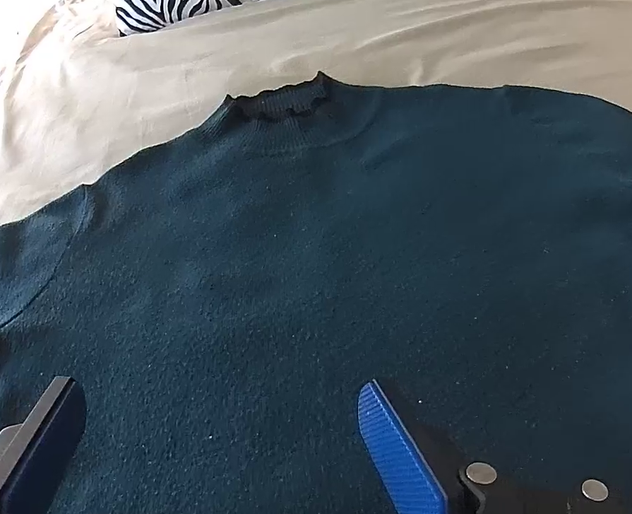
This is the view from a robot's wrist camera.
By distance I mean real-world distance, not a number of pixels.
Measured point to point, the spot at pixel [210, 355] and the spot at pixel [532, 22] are 18.6 inches apart.
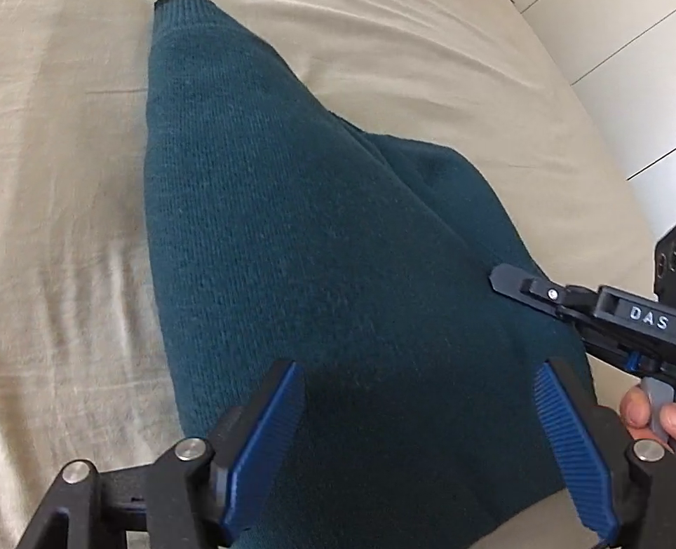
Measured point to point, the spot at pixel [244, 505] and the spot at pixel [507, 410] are 6.9 inches apart.
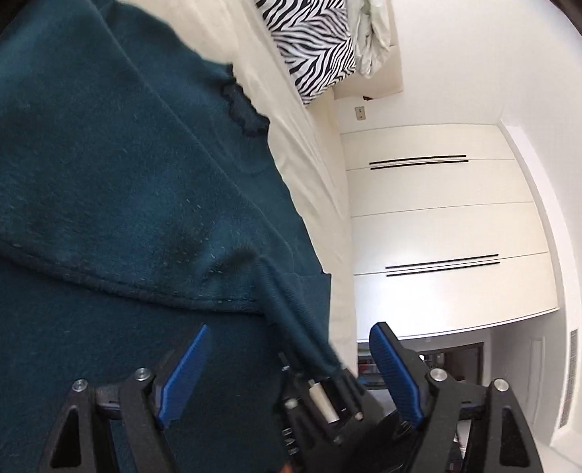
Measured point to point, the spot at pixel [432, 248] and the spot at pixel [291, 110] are 55.8 inches apart.
